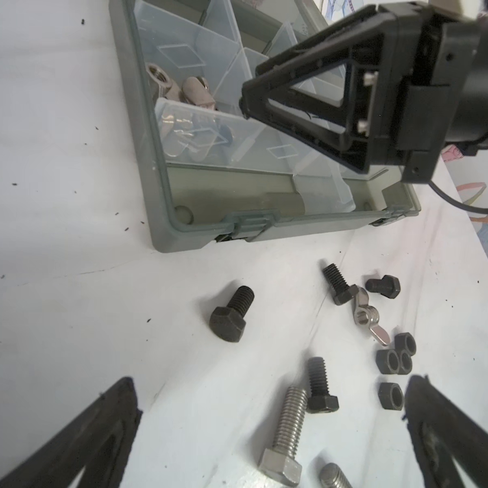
I want to add a text label beside the black screw at <345, 292> on its side away from the gripper. Should it go to the right or left of the black screw at <345, 292>? Answer in JSON.

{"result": "right"}

If someone denied that the black screw at <345, 292> is nearer the camera than the silver screw at <280, 466>, would they be wrong or right? Answer in JSON.

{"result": "right"}

